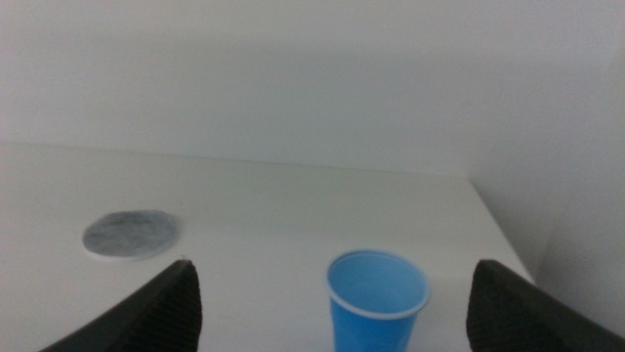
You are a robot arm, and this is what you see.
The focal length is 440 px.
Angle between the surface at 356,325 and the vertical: 12 degrees
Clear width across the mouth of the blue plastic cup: 6.5 centimetres
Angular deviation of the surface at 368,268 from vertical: 7 degrees
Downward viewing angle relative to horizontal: 24 degrees
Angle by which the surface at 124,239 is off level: 2 degrees
